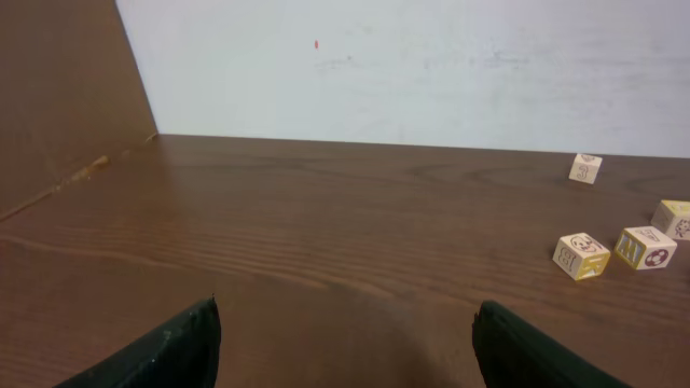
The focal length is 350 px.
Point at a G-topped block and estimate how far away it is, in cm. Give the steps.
Location: (580, 257)
Edge pixels: (568, 273), (593, 239)
Span in pixels = √((593 - 568)² + (273 - 239)²) = 42 px
Actual span ≈ 4.0 cm
Distance = focal length × actual span / span in pixels = 350 × 4.0 / 42 = 33.3 cm
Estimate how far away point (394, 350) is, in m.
0.27
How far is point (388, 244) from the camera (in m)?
0.38
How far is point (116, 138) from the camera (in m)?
0.62
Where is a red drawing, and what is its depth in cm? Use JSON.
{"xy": [654, 259], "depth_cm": 32.6}
